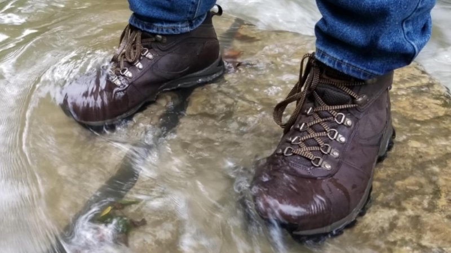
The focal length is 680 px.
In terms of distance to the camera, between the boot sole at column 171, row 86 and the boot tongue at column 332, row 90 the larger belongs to the boot sole.
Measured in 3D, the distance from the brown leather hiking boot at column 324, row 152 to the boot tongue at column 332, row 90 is 9.1 cm.
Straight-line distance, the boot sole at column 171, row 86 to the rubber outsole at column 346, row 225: 42.3 cm.
